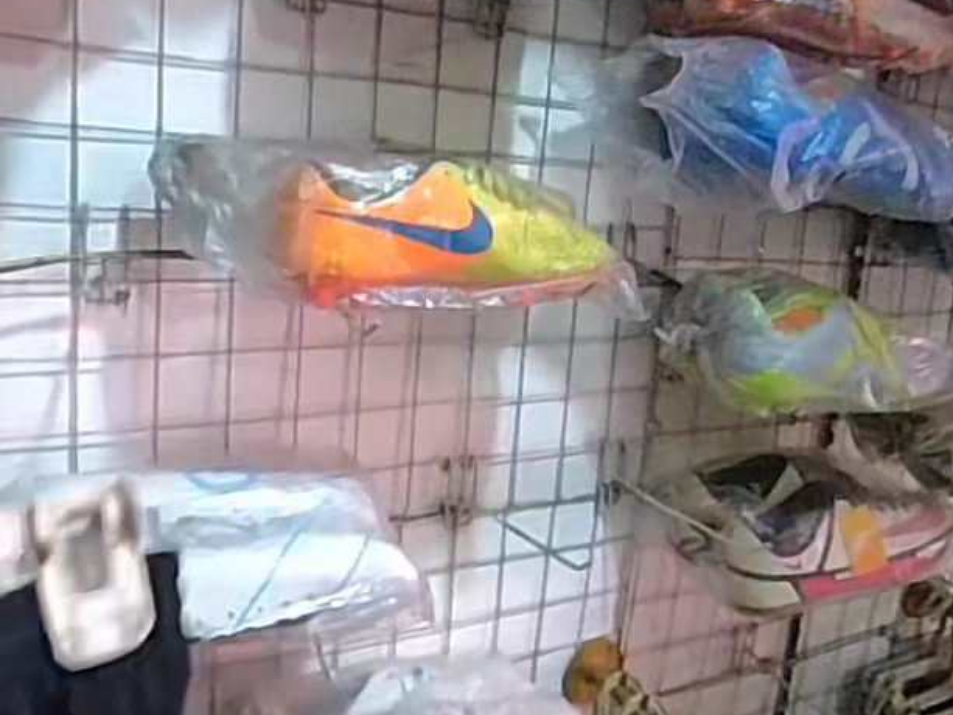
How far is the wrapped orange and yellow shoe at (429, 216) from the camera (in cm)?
60.5
